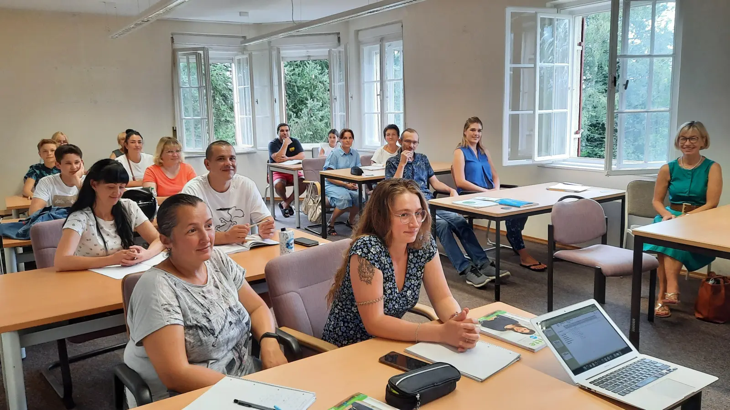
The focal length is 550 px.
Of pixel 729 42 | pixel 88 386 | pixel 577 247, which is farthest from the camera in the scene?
pixel 577 247

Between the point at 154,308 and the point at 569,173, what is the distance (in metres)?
4.72

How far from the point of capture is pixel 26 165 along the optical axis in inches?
286

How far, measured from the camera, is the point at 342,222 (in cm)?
704

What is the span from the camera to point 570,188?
15.6 ft

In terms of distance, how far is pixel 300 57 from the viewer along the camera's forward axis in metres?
8.88

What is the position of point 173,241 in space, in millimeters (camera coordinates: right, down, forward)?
(-630, 121, 1798)

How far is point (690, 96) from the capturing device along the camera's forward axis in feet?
15.0

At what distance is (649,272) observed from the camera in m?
3.95

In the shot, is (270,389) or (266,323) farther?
(266,323)

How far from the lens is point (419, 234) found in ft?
6.63

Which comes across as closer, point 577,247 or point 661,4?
point 661,4

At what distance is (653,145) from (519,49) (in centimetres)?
155

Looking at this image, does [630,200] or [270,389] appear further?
[630,200]

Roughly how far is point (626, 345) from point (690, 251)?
153 cm

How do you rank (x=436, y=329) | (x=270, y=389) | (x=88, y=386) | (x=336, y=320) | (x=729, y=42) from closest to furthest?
(x=270, y=389) → (x=436, y=329) → (x=336, y=320) → (x=88, y=386) → (x=729, y=42)

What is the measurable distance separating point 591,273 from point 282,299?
3.48 metres

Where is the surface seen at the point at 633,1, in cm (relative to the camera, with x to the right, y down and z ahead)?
(217, -166, 443)

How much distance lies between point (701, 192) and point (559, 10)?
244 centimetres

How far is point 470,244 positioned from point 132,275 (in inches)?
125

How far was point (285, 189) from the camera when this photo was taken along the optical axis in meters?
8.03

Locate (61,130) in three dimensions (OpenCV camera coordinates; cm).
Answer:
(-416, -103, 749)

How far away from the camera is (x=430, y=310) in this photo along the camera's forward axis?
2180mm
